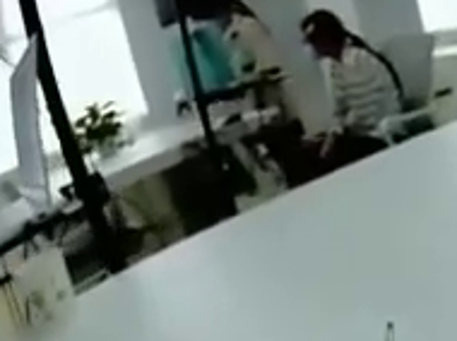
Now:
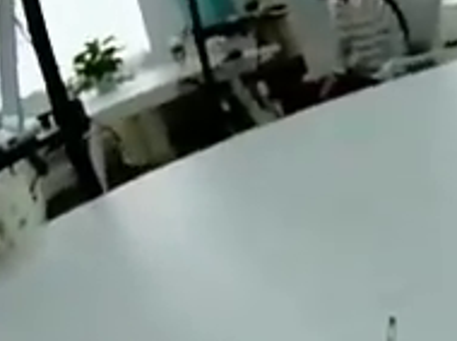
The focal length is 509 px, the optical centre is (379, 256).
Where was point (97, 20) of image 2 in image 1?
[97, 85]
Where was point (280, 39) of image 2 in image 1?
[278, 102]
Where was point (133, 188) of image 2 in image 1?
[156, 262]
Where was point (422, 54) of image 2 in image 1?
[416, 110]
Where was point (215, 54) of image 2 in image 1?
[216, 118]
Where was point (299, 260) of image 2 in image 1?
[333, 328]
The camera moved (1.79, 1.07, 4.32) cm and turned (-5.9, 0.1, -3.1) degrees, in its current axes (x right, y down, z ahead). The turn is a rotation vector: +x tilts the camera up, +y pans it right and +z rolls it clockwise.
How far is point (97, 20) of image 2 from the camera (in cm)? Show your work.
Same point in image 1: (97, 85)
Lens distortion: too large to triangulate
Depth by eye ≈ 339.8 cm
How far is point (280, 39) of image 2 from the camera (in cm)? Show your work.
Same point in image 1: (278, 102)
Lens distortion: too large to triangulate
Depth by eye ≈ 210.4 cm
